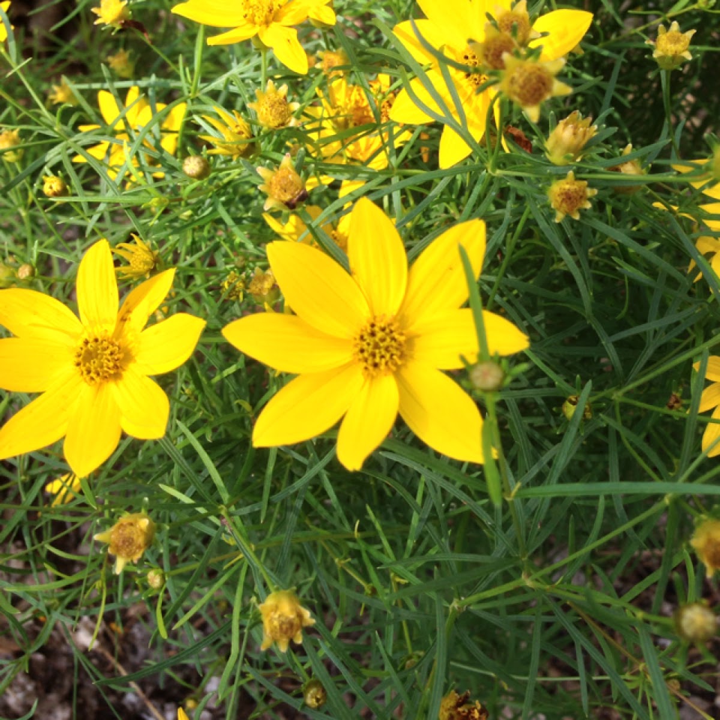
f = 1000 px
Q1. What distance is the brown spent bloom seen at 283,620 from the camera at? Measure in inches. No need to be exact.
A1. 6 inches

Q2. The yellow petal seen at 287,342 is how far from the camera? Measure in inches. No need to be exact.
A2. 6 inches

